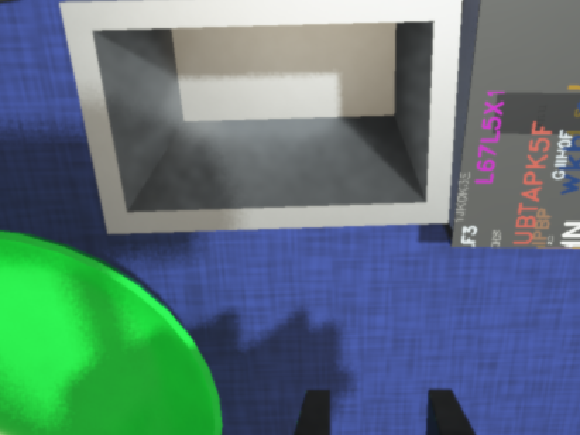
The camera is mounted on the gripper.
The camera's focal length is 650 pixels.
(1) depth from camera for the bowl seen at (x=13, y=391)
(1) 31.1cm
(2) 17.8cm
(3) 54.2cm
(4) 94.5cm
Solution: 1
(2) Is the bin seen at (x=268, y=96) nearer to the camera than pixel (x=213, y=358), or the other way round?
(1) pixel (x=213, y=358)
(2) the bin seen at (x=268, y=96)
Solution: 2
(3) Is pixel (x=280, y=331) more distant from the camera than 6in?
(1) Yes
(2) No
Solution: 1
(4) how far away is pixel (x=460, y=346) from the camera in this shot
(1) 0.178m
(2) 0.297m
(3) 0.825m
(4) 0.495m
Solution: 2
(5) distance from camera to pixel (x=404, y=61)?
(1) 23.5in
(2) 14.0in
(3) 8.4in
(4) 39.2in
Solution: 3
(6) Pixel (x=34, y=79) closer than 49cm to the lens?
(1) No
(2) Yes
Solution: 2
